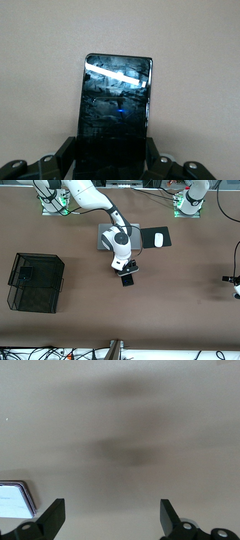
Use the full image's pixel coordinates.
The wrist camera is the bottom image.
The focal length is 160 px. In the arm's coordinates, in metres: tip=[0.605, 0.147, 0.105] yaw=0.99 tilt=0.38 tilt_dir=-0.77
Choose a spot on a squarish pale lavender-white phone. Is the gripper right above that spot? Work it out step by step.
Squarish pale lavender-white phone: at (9, 499)
Spot straight below the gripper: (121, 449)
Gap right in the image ≈ -0.216 m
Gap up in the image ≈ -0.105 m
Image right, in the arm's axes = (cos(yaw), sin(yaw)) = (cos(0.99), sin(0.99)) = (0.549, 0.836)
Image up, in the arm's axes = (-sin(yaw), cos(yaw)) = (-0.836, 0.549)
Move = gap right * image right + gap up * image up = -0.216 * (0.549, 0.836) + (-0.105) * (-0.836, 0.549) = (-0.031, -0.238) m
Goal = tip + move = (0.605, 0.147) + (-0.031, -0.238) = (0.574, -0.091) m
Length of the move = sqrt((-0.031)^2 + (-0.238)^2) = 0.240 m
Lined up (within 0.02 m)? 0.240 >= 0.02, so no
